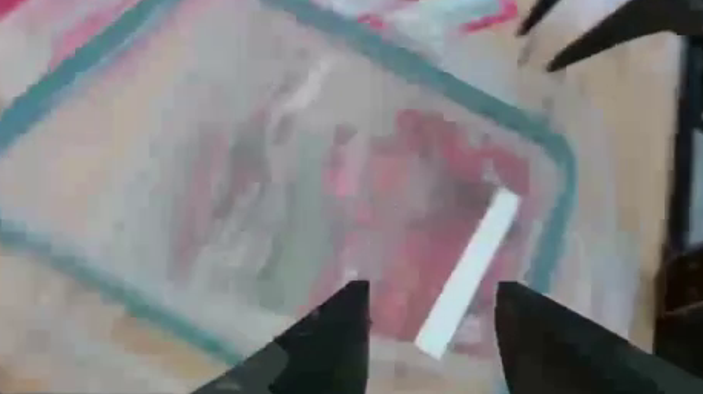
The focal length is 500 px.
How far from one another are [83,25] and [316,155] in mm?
180

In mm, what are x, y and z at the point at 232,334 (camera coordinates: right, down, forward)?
(-62, 72, 258)

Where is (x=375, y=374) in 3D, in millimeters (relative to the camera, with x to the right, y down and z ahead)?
(13, 95, 260)

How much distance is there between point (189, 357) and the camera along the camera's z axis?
0.814 ft

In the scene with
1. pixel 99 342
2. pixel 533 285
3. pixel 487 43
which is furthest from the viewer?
pixel 487 43

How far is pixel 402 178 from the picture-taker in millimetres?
326

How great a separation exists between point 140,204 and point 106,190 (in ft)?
0.067

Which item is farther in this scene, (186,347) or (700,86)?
(700,86)

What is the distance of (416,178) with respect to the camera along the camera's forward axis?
0.328 m

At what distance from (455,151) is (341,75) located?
0.320ft

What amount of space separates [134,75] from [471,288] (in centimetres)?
25.3

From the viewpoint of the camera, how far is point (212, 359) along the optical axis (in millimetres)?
250

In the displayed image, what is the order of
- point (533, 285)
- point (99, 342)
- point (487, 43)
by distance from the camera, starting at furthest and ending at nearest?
point (487, 43), point (533, 285), point (99, 342)

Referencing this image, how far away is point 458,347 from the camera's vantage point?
27.6 cm

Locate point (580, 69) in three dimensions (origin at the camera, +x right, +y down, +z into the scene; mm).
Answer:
(194, -107, 414)

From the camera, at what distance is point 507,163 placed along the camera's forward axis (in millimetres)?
349

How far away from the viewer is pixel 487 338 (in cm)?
28.2

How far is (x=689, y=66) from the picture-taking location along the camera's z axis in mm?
437

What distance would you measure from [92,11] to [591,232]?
1.222ft

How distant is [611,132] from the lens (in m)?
0.383

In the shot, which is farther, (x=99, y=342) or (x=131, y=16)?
(x=131, y=16)

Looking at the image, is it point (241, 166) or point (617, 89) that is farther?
point (617, 89)

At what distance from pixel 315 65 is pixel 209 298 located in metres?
0.184
